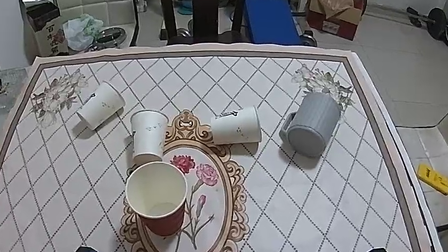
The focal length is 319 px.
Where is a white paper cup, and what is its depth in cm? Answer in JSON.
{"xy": [148, 136], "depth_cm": 54.6}
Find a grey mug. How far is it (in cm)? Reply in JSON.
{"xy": [311, 124], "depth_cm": 55.4}
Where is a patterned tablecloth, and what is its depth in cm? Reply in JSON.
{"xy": [311, 222], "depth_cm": 52.9}
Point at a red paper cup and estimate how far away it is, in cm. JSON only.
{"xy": [158, 199], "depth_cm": 45.2}
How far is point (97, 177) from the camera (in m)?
0.558
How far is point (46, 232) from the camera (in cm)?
48.6
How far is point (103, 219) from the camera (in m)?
0.512
